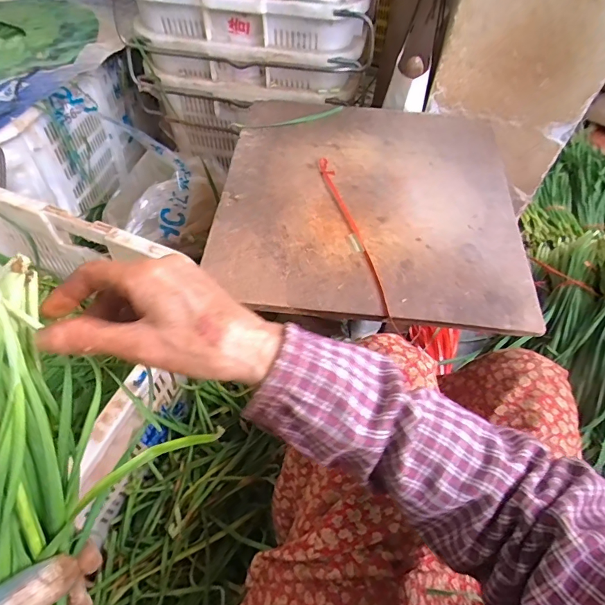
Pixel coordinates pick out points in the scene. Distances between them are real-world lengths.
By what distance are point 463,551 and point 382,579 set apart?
109 millimetres

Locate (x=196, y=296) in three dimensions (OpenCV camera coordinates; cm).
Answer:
(-6.3, -0.4, 24.0)

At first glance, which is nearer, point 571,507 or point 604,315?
point 571,507

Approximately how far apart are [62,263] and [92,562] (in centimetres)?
55.4

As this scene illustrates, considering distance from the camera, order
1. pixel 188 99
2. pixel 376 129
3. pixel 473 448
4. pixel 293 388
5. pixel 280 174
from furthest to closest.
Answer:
pixel 188 99, pixel 376 129, pixel 280 174, pixel 473 448, pixel 293 388

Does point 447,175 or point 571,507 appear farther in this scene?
point 447,175

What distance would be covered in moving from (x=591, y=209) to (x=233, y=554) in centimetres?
117.8

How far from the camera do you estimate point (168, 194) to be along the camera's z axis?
0.809 meters

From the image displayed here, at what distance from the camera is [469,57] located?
0.657 m

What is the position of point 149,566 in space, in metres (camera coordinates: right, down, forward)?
(-0.190, 0.328, 0.506)

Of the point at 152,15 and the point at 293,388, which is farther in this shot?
the point at 152,15

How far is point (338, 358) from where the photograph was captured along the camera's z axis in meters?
0.255

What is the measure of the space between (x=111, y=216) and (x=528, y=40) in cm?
77.0

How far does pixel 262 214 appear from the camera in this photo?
0.575m

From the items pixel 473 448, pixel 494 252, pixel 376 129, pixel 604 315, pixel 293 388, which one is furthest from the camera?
pixel 604 315

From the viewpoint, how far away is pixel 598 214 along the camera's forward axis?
3.541 ft

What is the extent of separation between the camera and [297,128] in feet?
2.217

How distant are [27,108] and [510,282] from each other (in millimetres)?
830

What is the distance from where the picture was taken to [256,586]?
0.384 metres

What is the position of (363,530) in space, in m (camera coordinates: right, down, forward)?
(0.053, 0.197, 0.352)

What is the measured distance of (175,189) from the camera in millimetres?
825

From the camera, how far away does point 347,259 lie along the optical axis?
53.6 cm

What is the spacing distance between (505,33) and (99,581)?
93.0 cm
